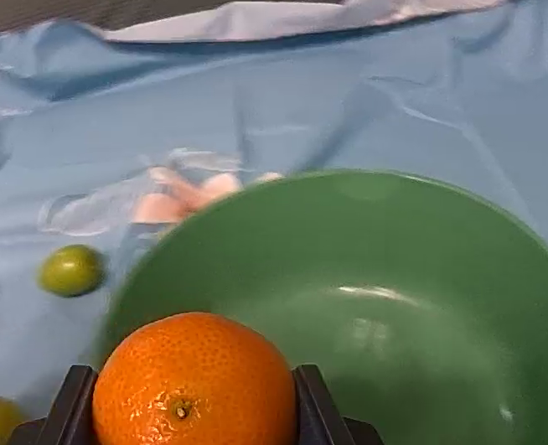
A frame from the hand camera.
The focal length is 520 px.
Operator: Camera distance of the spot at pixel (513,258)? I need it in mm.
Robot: 237
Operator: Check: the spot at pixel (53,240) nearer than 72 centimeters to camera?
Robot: Yep
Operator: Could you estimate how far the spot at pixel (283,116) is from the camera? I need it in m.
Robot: 0.469
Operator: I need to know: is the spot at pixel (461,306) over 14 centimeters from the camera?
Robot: Yep
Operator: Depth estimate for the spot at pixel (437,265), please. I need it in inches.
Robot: 10.8
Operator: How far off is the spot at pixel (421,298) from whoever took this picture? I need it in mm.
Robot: 281
